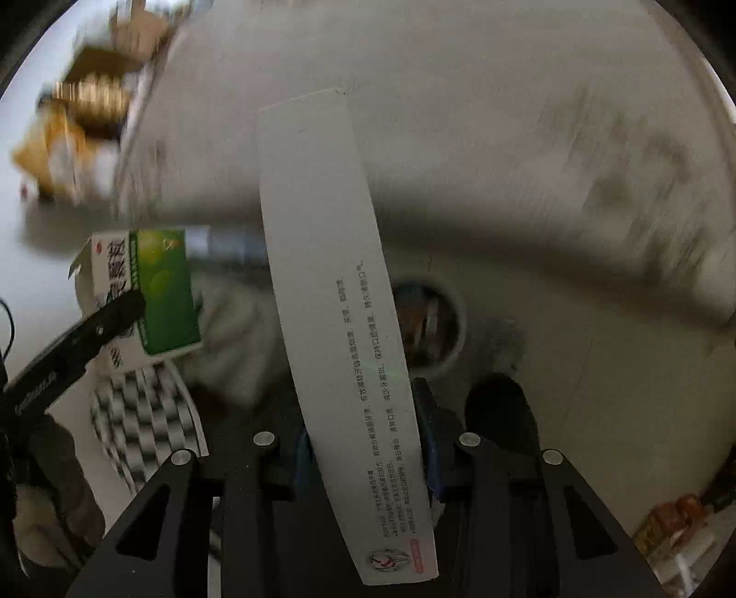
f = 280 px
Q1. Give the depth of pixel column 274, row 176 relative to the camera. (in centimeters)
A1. 8 cm.

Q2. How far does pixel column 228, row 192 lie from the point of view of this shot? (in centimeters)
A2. 20 cm.

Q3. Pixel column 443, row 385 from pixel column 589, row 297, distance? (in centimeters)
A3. 53 cm.

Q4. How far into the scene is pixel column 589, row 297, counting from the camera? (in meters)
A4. 0.64 m.

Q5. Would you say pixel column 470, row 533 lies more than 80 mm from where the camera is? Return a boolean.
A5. False

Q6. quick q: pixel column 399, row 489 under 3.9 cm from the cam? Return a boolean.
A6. False

